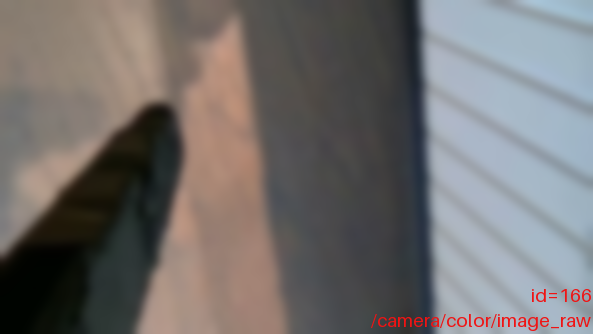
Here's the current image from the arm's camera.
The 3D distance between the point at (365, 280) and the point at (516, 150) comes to 9 inches.
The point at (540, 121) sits 8 inches from the camera.
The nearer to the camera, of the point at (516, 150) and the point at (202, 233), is the point at (516, 150).
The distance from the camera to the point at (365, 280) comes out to 17 inches.
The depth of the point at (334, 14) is 14 inches.
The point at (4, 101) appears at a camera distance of 14 inches.
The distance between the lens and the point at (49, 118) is 14 inches.
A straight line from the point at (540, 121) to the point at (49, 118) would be 10 inches long.
